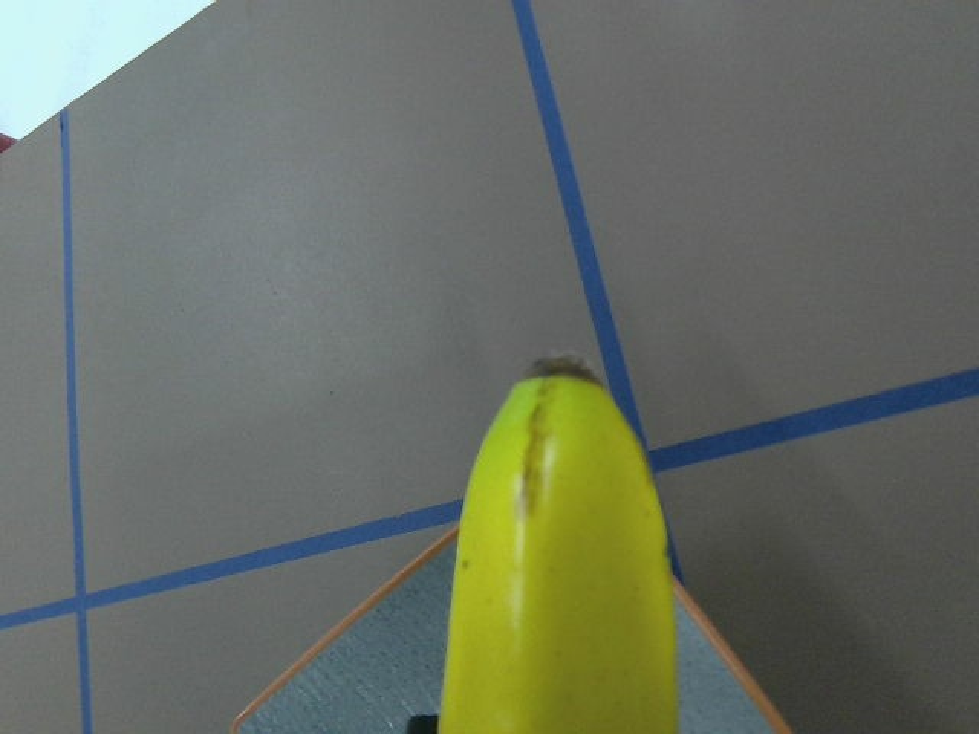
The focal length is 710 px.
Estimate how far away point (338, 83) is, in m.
0.450
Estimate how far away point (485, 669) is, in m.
0.114
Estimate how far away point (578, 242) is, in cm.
35.5
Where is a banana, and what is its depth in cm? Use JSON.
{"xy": [562, 627], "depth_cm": 11.3}
